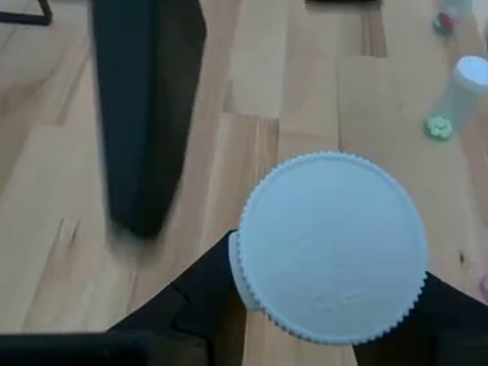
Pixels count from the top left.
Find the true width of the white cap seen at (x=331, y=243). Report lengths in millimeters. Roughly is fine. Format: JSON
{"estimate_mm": 28}
